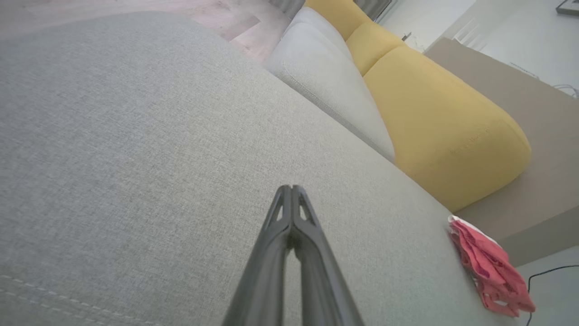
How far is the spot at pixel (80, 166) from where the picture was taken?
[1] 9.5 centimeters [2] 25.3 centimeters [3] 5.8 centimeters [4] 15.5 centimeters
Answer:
4
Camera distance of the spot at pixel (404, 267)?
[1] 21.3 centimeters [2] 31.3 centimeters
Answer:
2
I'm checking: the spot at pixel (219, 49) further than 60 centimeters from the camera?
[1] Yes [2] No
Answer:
2
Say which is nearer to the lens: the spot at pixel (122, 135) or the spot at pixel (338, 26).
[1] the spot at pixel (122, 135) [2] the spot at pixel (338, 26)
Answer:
1
